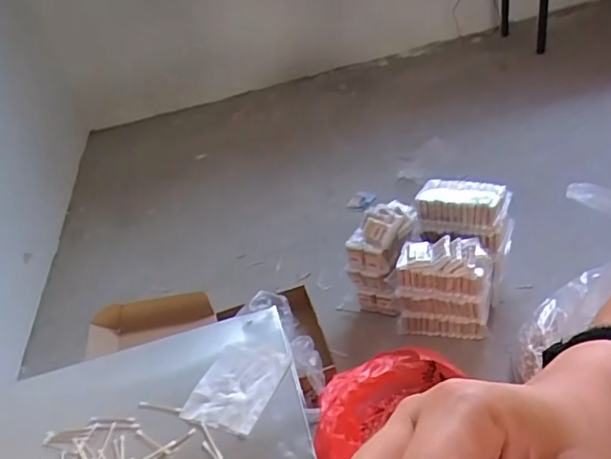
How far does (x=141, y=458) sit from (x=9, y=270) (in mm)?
1289

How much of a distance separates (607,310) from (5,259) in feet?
6.049

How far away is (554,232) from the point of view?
4.629ft

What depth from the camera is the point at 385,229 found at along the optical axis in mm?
1303

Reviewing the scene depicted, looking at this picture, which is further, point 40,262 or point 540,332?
point 40,262

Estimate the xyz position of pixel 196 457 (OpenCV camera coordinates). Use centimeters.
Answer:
(-14.2, 29.8, 71.3)

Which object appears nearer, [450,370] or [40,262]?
[450,370]

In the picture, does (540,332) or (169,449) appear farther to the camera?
(540,332)

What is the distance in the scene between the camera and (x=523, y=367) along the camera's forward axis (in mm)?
1138

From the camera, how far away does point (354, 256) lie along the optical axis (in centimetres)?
136.7

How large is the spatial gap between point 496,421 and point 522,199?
1.493 metres

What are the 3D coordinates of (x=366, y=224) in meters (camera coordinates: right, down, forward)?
(0.152, -0.012, 1.348)

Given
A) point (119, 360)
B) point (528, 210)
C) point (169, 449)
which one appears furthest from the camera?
point (528, 210)

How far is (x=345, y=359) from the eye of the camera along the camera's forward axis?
4.590 feet

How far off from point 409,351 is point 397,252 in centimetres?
27.1

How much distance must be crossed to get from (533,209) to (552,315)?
0.416 metres

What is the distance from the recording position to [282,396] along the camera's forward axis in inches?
30.08

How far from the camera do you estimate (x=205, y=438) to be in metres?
0.728

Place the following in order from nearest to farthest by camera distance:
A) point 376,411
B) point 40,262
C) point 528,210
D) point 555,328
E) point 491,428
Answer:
point 491,428, point 555,328, point 376,411, point 528,210, point 40,262

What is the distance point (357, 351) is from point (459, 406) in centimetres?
125.6

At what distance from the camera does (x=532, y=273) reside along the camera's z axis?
1.371 meters

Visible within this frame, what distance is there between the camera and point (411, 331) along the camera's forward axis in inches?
53.60

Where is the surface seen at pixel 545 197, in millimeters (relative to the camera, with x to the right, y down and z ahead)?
(688, -91, 1531)
